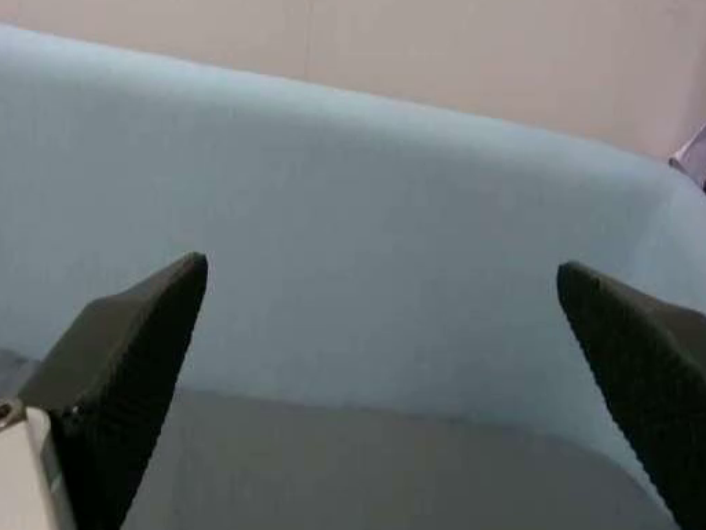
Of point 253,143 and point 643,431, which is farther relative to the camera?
point 253,143

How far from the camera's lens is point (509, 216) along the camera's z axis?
38.7 centimetres

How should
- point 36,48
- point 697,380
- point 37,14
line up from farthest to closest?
point 37,14 > point 36,48 > point 697,380

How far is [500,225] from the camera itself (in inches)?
15.31

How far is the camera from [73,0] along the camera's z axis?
0.62 meters

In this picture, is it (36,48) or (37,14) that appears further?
(37,14)

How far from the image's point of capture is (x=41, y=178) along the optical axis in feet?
1.21

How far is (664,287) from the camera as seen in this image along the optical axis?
1.323 ft

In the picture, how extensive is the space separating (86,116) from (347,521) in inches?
12.99

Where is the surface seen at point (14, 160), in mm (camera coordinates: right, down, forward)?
(-277, -64, 360)

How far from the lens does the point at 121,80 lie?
1.134ft

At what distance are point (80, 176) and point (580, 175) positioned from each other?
1.370 ft

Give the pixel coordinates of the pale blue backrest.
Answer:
(362,203)

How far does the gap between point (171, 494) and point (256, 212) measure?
0.651ft

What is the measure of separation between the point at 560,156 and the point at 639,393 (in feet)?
1.06

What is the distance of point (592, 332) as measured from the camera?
111 millimetres

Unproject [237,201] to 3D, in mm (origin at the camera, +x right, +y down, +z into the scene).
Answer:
(-96, -39, 370)

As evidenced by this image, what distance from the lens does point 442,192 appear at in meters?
0.38
